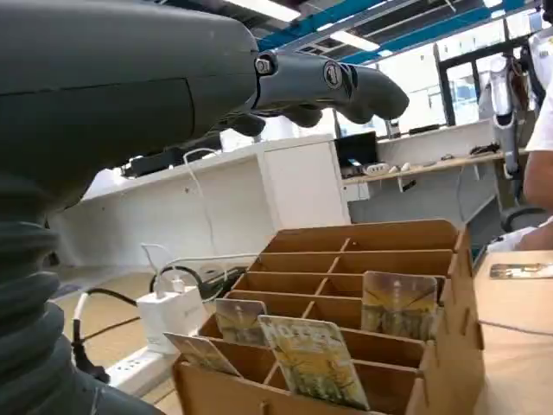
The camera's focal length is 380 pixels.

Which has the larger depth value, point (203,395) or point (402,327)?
point (203,395)
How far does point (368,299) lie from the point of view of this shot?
10 inches
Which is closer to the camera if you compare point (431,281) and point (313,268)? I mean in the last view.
point (431,281)
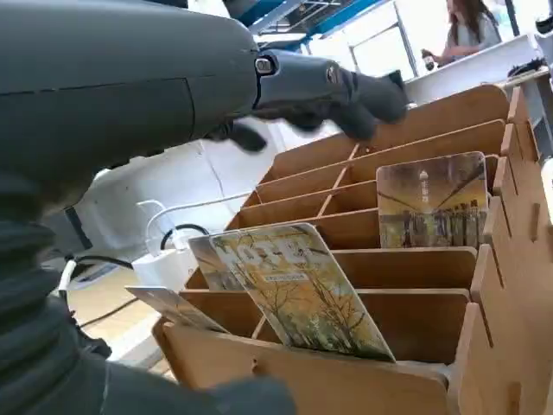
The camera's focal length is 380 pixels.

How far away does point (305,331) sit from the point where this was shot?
6 inches
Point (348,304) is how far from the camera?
5 inches
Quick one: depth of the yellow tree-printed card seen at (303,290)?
5 inches
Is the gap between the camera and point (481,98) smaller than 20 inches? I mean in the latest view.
yes
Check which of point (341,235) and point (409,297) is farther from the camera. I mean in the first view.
point (341,235)
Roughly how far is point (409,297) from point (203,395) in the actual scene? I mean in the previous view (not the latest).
7 inches
